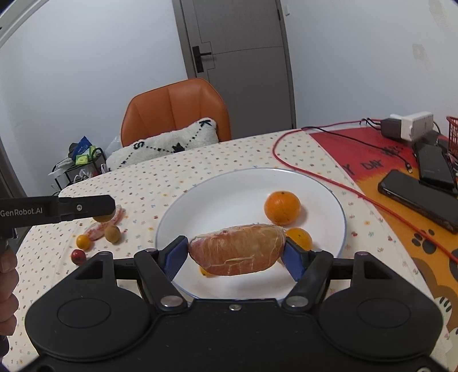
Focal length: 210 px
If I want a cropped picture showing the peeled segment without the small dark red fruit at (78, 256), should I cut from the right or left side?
Left
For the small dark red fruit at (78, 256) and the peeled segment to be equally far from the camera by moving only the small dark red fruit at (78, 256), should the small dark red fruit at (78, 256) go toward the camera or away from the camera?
Toward the camera
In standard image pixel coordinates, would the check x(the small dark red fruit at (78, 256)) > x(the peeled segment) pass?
No
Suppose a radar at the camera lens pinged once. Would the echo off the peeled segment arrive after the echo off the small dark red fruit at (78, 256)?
No
